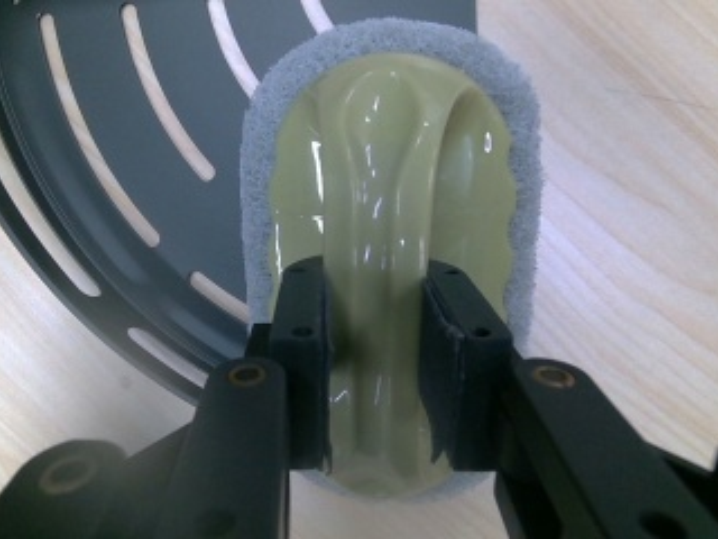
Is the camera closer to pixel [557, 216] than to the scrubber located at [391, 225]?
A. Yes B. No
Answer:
B
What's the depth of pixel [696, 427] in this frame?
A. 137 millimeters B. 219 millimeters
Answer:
B
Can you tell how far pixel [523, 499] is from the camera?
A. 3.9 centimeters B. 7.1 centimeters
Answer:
B
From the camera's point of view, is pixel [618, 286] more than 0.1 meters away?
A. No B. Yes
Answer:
B
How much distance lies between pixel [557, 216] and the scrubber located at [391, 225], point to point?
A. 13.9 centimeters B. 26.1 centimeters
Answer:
A
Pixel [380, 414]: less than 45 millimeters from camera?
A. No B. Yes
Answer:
A
